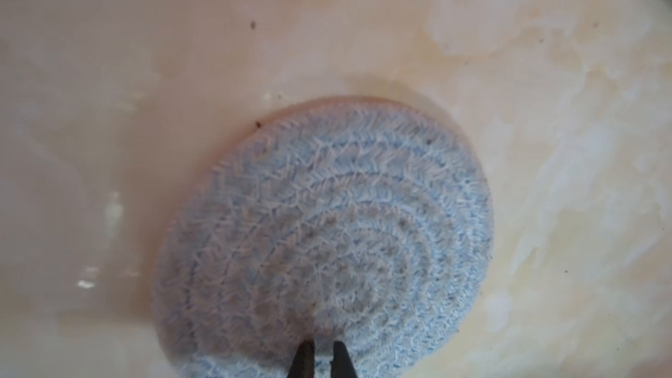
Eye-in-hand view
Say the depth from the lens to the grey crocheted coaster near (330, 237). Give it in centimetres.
8.2

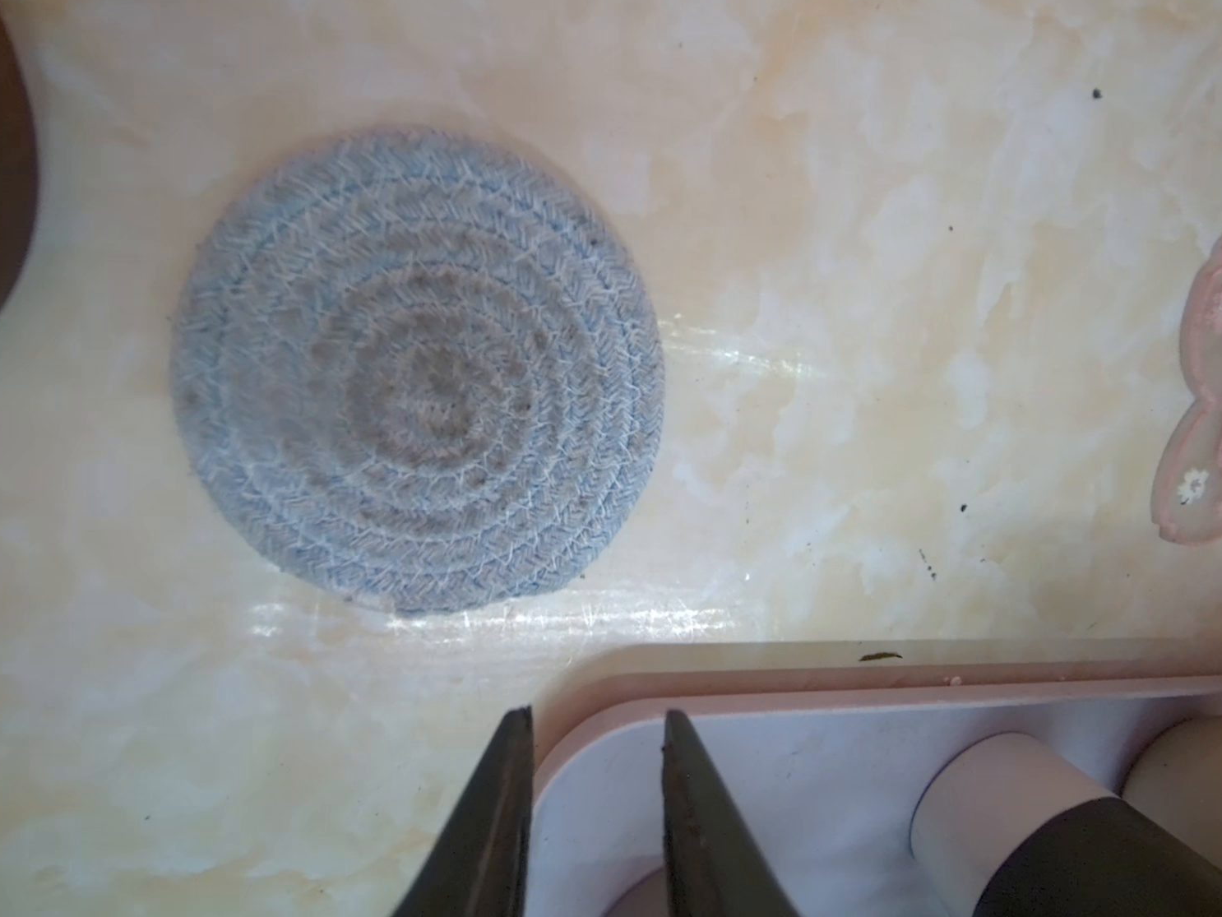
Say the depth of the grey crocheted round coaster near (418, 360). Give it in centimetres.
12.8

